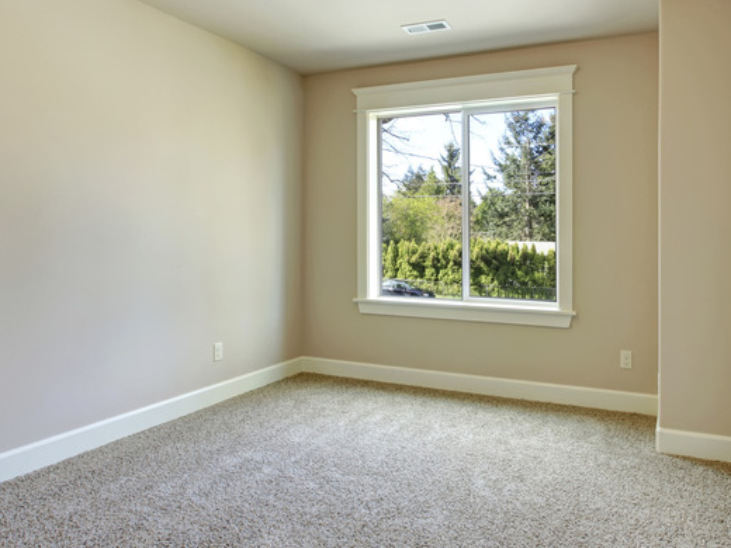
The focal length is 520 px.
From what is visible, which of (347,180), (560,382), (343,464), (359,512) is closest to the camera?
(359,512)

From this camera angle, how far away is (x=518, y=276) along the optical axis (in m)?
3.79

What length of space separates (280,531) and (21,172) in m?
2.08

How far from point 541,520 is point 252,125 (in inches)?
129

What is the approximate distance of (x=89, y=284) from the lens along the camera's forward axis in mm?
3070

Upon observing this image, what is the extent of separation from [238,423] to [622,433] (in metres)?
2.33

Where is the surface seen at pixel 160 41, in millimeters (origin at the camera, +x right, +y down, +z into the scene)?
(-1230, -1435, 3346)

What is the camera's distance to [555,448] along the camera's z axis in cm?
280

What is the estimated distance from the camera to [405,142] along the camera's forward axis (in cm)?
421

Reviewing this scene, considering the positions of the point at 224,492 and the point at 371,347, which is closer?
the point at 224,492

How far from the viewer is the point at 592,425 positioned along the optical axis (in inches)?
123

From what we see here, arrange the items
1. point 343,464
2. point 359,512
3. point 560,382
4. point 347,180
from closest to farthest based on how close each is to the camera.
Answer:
point 359,512
point 343,464
point 560,382
point 347,180

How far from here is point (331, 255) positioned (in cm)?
447

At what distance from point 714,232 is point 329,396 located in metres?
2.72

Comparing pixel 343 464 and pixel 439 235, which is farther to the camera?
pixel 439 235

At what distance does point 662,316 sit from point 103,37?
342 cm

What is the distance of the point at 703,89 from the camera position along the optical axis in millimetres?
2448

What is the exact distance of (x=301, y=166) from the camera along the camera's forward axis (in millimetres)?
4528

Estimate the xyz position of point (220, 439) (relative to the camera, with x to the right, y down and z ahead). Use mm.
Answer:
(-803, 933, 3183)

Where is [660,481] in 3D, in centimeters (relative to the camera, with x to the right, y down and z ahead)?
(141, 99, 237)

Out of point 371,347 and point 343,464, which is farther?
point 371,347

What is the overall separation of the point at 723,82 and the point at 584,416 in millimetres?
2135

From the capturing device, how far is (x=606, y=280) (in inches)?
133
